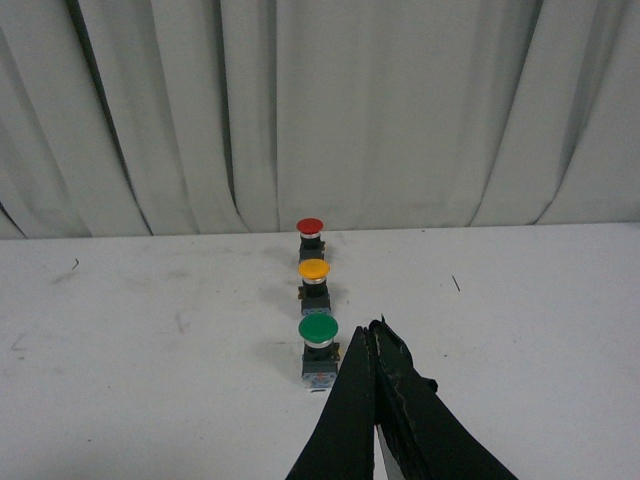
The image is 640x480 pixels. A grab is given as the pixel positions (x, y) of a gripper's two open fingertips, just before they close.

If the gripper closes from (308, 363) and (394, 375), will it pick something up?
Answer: No

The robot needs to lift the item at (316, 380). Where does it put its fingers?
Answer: [[290, 347], [349, 349]]

